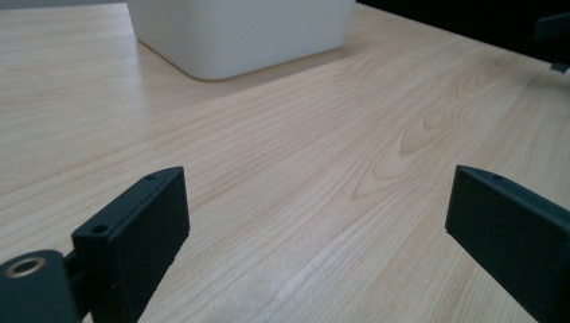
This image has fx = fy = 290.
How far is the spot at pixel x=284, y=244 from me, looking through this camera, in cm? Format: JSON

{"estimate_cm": 15.7}

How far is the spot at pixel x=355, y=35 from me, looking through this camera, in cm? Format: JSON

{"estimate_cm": 46.3}

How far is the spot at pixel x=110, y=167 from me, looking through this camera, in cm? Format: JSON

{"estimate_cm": 18.2}

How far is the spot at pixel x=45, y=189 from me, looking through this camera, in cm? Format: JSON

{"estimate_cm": 16.3}

